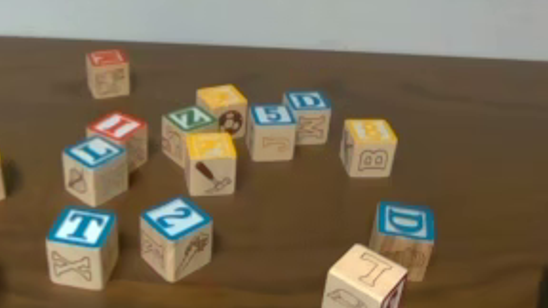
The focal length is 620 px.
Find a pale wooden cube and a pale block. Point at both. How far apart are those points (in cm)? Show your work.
Pale wooden cube: at (366, 280), depth ~ 30.5 cm
Pale block: at (82, 240), depth ~ 31.8 cm
Gap across the image ~ 14.4 cm
Depth gap = 31.8 - 30.5 = 1.3 cm
Distance = sqrt(gap across the image**2 + depth gap**2) = sqrt(14.4**2 + 1.3**2) = 14.5 cm
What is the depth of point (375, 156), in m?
0.431
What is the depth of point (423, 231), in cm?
34.0
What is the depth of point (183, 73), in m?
0.566
